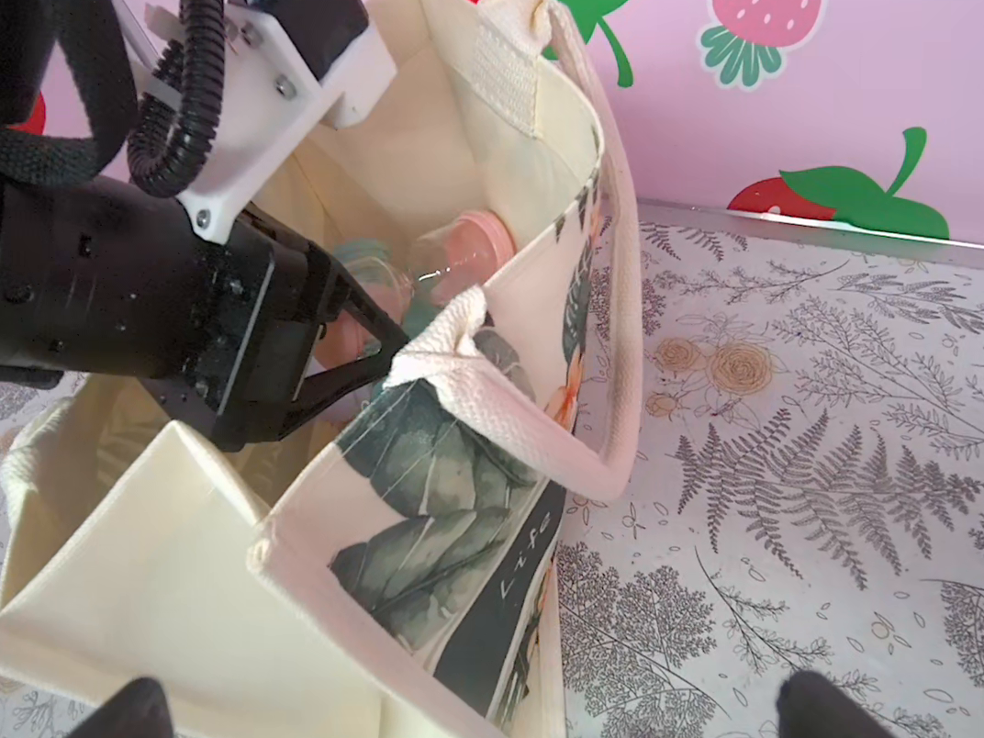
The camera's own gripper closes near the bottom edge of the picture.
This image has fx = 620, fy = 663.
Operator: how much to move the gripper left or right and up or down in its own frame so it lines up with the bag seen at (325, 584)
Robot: 37 mm left, 25 mm down.
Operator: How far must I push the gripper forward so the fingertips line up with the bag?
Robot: 51 mm.
